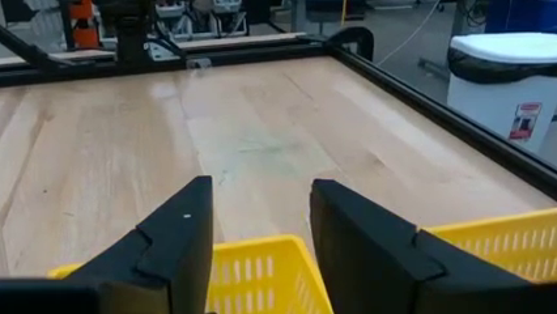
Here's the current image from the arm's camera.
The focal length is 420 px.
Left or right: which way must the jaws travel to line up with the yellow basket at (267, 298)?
right
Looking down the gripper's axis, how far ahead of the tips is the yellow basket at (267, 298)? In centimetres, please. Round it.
about 12 centimeters
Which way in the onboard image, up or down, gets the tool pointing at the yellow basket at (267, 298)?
down
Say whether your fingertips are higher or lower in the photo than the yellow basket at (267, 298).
higher
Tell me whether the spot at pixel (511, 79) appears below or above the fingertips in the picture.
above
